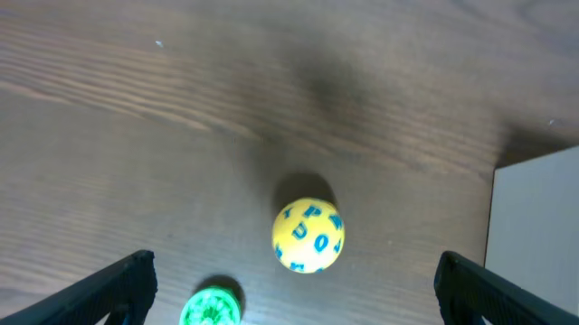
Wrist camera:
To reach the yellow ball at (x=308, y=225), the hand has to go right.
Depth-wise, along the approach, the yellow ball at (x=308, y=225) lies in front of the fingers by 12.3 cm.
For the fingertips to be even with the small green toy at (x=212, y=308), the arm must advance 10.4 cm.
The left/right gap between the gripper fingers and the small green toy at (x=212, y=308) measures 6.9 cm to the left.
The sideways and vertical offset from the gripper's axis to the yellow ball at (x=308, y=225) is 1.5 cm to the right and 7.9 cm down.
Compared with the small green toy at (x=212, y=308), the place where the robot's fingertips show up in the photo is higher.
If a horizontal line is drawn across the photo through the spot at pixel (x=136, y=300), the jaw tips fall above it.
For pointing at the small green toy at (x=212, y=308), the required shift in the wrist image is down.
